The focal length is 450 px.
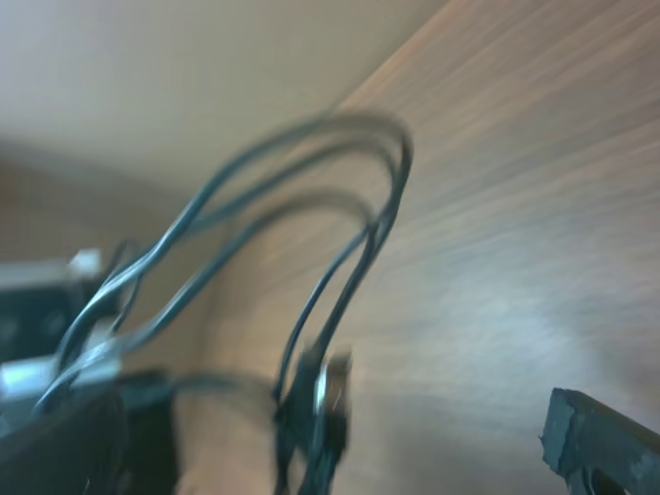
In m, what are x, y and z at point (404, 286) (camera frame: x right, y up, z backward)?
(0.066, -0.034, -0.389)

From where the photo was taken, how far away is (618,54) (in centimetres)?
26.1

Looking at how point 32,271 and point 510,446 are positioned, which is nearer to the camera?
point 32,271

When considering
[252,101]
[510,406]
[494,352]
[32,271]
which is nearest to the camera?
[32,271]

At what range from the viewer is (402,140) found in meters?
0.457

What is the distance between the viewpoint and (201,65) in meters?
0.608

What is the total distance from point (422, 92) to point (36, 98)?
25.24 inches

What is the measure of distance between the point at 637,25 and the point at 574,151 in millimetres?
79

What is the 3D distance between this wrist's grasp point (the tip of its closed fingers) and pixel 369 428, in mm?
313

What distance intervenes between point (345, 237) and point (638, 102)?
318mm

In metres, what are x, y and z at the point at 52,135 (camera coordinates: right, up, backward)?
(-0.509, 0.206, -0.827)

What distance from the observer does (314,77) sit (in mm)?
604

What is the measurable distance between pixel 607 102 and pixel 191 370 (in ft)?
2.958

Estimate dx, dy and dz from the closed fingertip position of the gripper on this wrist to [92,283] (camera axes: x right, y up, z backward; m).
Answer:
(-0.119, 0.017, -0.127)

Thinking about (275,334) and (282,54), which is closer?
(282,54)

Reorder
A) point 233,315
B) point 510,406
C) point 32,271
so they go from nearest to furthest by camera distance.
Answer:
point 32,271, point 510,406, point 233,315

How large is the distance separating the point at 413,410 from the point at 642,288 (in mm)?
187

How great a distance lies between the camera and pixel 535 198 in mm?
289

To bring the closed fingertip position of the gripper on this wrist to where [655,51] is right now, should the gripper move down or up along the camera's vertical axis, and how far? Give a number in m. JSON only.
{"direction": "up", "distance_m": 0.144}

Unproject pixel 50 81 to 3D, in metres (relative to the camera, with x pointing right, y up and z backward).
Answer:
(-0.424, 0.252, -0.682)

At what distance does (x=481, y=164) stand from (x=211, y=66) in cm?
42.6

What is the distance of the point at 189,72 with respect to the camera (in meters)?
0.626

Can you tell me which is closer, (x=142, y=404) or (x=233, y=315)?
(x=142, y=404)

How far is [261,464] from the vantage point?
0.554 m

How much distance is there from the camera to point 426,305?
0.356 metres

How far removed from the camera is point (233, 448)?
655mm

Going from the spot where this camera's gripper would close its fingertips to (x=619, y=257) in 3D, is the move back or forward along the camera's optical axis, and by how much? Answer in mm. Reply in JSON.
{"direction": "forward", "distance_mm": 135}
